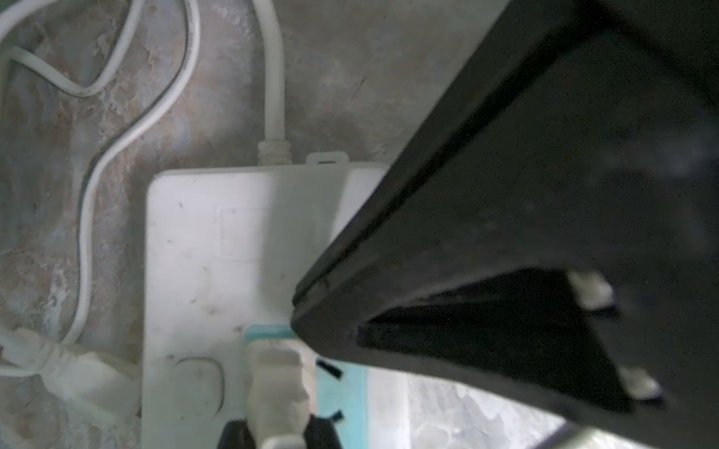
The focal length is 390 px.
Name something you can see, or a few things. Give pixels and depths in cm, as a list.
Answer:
- white plug (277,381): 9.4 cm

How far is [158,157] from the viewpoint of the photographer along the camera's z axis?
13.3 cm

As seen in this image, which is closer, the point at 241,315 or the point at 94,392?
the point at 241,315

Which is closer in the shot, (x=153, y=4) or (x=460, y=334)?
(x=460, y=334)

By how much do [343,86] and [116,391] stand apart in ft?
0.436

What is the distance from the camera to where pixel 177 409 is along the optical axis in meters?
0.102

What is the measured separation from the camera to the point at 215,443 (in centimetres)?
10.2

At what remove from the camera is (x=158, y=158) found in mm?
133

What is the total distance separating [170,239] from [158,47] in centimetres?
7.6

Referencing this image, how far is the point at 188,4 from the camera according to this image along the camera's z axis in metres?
0.134

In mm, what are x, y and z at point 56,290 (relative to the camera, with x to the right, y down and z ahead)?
(-116, 24, 129)

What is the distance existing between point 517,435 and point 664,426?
79 mm

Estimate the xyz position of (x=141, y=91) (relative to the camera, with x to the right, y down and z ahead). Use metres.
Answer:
(-0.083, -0.048, 0.133)

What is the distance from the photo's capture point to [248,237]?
106 mm

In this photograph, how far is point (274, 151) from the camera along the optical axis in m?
0.126

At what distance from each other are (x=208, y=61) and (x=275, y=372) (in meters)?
0.105

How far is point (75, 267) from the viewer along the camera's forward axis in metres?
0.130
